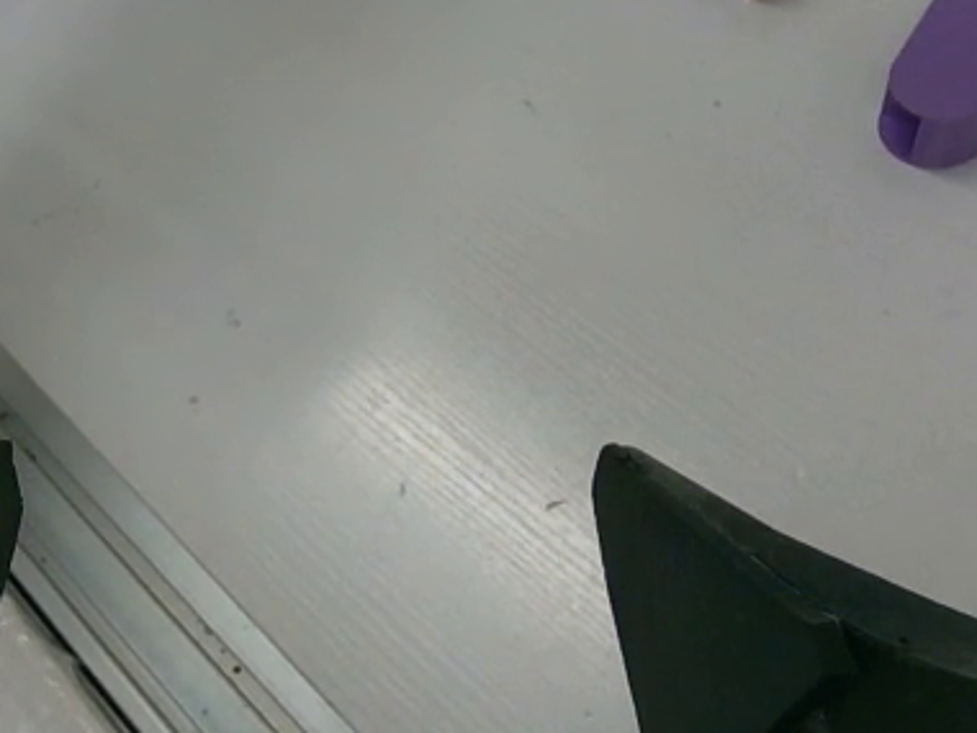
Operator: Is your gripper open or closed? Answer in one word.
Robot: Open
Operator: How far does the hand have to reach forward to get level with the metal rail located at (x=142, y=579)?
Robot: 10.9 cm
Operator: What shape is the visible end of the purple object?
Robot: The visible end of the purple object is rounded.
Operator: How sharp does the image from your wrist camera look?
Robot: The image is somewhat soft and lacks fine detail.
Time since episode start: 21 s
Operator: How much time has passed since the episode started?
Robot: 21 seconds have passed since the episode started.
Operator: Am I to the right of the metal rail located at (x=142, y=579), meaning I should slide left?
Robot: Yes
